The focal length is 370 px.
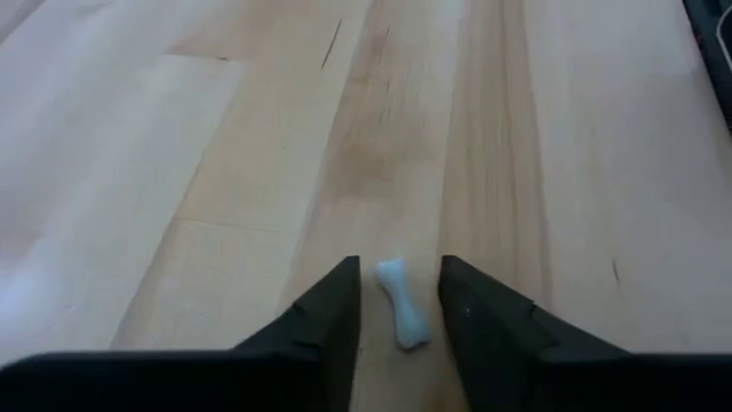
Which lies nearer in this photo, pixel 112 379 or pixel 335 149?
pixel 112 379

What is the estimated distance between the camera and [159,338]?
0.302ft

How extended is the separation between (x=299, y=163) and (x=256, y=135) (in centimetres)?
1.9

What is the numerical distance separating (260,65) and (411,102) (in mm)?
57

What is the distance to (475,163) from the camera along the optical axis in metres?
0.11

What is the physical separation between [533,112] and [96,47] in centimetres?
16.5

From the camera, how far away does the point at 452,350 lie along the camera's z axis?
0.08m

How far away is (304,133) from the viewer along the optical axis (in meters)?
0.12

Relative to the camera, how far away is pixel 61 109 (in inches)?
5.17

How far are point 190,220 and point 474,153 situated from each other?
8.4 centimetres

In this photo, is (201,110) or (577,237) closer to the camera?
(577,237)

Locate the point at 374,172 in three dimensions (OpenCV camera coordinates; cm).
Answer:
(0.2, -1.1, 10.8)

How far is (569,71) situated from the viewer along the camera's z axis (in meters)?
0.12

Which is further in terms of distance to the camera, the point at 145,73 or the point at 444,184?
the point at 145,73

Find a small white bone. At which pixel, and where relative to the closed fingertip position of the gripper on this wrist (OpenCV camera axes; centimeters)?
(403, 309), offset (-0.2, 0.5, -2.1)

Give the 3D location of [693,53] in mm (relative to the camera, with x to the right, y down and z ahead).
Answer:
(102, -49, 116)

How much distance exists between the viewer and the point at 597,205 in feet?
0.32

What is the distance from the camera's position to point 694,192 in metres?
0.10
